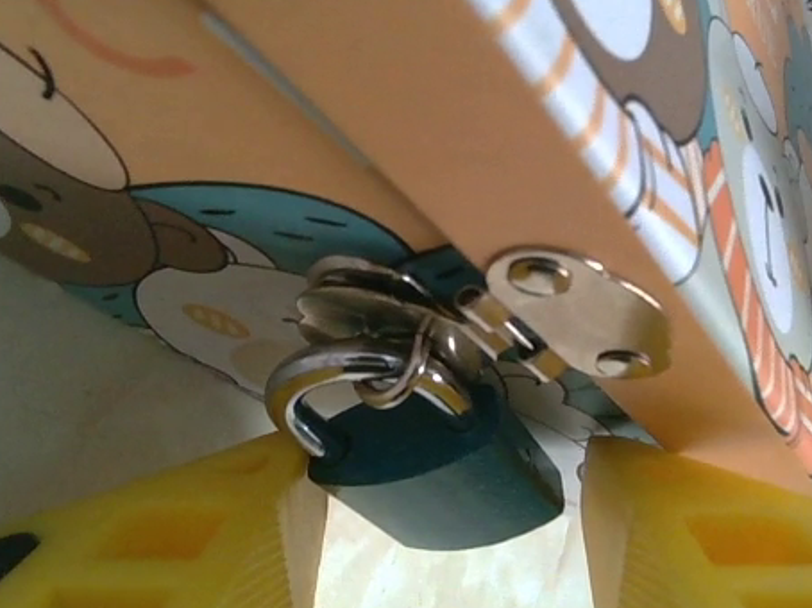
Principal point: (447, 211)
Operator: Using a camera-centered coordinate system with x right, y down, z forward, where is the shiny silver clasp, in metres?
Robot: (0.010, 0.009, 0.057)
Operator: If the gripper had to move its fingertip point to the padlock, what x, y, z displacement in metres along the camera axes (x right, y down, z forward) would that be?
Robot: (-0.003, -0.008, -0.016)
